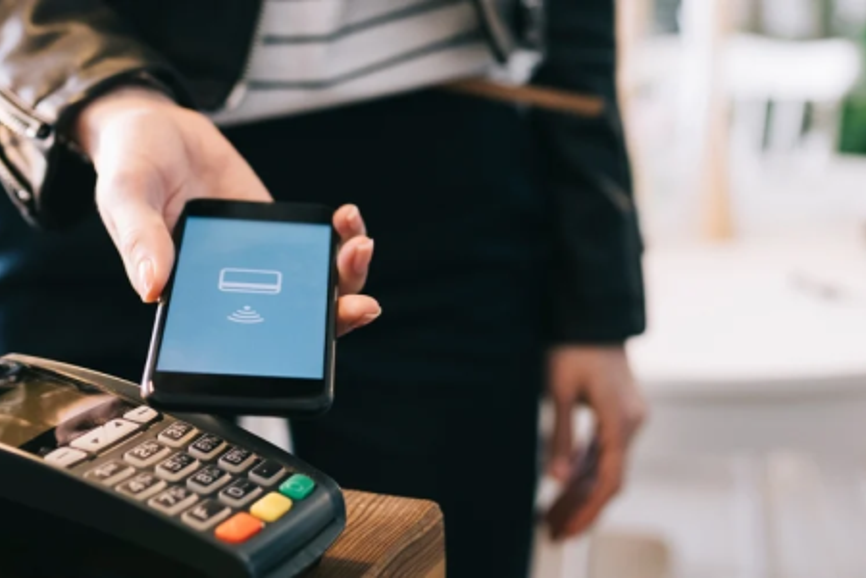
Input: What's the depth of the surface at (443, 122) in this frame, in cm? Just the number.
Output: 120.9
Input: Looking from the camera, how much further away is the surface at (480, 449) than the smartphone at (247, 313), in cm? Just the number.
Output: 38.2
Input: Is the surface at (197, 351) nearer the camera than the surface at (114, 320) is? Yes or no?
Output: Yes.
